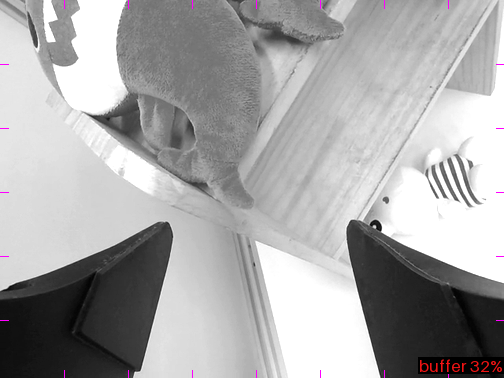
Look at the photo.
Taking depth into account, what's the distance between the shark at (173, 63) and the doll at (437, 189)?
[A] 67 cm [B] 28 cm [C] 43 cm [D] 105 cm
C
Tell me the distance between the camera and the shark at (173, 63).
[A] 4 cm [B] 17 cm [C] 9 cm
B
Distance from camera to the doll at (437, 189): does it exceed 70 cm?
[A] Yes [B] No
B
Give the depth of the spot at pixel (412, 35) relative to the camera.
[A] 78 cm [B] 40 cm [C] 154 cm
B
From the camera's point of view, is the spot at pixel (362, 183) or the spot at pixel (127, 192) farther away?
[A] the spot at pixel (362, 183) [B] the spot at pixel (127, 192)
B
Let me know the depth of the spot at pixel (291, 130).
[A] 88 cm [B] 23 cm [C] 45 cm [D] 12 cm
C
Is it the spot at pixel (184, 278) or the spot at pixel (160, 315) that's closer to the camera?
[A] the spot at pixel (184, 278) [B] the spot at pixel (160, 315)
B
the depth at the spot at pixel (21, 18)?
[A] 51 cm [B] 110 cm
A
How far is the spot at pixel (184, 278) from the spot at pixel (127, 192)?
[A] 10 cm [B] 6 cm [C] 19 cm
C
